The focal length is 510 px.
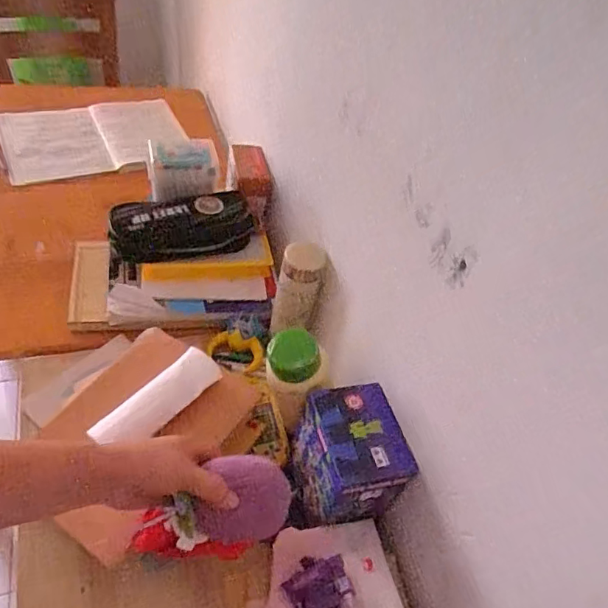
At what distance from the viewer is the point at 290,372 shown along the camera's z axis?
0.55m

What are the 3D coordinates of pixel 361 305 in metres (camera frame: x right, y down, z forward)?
(0.068, 0.003, 0.622)

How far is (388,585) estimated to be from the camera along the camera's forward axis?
0.50 m

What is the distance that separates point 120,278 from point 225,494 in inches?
17.69

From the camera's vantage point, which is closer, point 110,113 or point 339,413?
point 339,413

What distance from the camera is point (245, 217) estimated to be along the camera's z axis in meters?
0.80

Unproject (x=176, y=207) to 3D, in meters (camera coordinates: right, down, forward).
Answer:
(-0.191, -0.143, 0.767)

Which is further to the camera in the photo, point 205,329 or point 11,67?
point 11,67

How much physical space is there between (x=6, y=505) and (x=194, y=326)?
417 millimetres

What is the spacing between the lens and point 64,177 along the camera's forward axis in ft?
3.20

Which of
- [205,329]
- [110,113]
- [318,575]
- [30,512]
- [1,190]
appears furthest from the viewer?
[110,113]

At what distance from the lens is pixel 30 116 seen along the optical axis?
1078mm

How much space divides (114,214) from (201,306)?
19.1 centimetres

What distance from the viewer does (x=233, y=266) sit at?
795mm

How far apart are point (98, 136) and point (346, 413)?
843 millimetres

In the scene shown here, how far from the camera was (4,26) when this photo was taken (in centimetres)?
142.2

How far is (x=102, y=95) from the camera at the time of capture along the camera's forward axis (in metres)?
1.15

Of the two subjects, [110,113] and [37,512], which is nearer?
[37,512]

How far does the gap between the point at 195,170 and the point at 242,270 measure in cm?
17.6

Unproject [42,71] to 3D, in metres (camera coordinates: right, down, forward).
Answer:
(-0.781, -0.690, 1.530)

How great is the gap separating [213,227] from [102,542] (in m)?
0.46

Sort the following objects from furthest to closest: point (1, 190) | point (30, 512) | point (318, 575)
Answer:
point (1, 190), point (318, 575), point (30, 512)

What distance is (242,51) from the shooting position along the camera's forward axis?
1.18m
